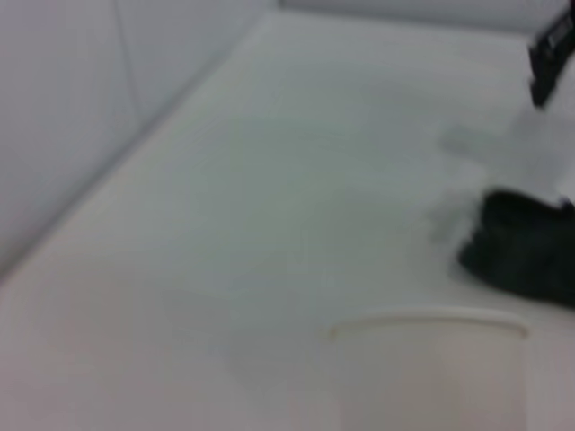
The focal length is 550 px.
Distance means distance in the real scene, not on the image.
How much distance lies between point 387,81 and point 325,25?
171 mm

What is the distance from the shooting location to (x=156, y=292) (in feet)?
1.24

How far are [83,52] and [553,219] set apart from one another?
385mm

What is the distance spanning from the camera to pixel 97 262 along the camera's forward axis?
0.40 m

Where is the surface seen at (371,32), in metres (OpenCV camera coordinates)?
(0.117, -0.243, 0.721)

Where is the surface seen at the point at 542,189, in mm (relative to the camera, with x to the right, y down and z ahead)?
(220, -24, 467)

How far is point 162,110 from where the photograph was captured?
1.860ft

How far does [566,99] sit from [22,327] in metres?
0.56

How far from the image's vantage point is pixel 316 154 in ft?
1.66

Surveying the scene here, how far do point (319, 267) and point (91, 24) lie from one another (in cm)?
27.2

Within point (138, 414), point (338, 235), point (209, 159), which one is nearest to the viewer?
point (138, 414)

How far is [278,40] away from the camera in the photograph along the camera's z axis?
0.70 meters

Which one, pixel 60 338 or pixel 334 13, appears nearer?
pixel 60 338

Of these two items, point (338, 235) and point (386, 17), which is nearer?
point (338, 235)

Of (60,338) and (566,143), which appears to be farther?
(566,143)

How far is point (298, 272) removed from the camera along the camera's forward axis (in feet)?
1.29

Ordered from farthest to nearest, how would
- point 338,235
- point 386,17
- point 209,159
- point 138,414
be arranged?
point 386,17
point 209,159
point 338,235
point 138,414

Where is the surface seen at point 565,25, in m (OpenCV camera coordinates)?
(0.192, -0.130, 0.373)

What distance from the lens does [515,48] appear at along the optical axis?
2.238ft

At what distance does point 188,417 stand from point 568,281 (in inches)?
10.03

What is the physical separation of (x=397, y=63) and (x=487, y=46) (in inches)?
4.98

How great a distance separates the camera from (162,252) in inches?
16.03

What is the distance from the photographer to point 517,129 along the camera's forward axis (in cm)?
53.9
